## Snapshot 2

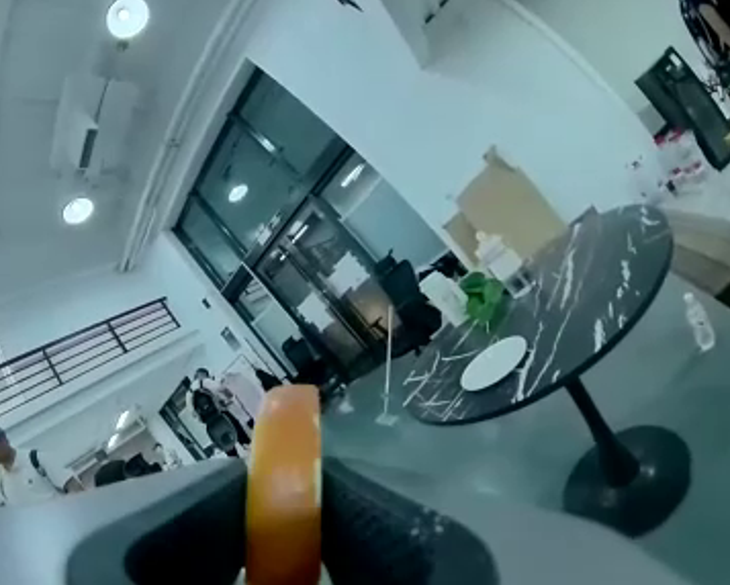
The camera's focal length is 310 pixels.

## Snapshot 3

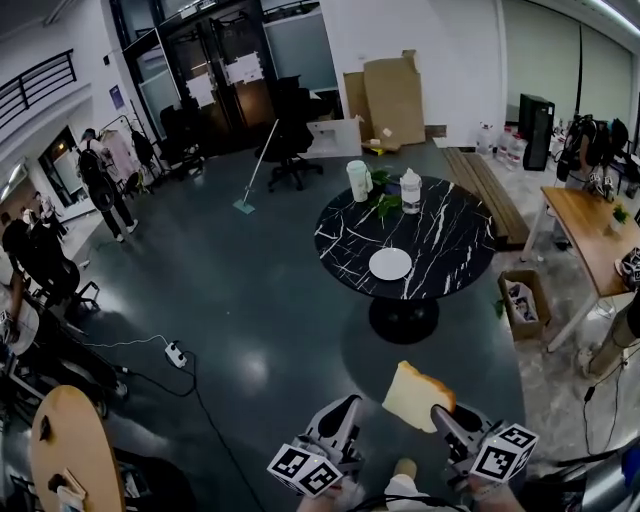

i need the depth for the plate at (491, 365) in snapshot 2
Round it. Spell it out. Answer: Sixty-five centimetres
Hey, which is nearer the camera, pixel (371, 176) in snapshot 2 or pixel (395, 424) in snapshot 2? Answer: Pixel (395, 424) in snapshot 2
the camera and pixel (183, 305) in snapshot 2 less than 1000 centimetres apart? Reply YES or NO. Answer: YES
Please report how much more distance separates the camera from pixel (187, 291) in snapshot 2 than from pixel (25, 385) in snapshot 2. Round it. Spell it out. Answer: Two hundred forty-two centimetres
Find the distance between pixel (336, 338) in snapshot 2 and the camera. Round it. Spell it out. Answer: Four hundred eighty-six centimetres
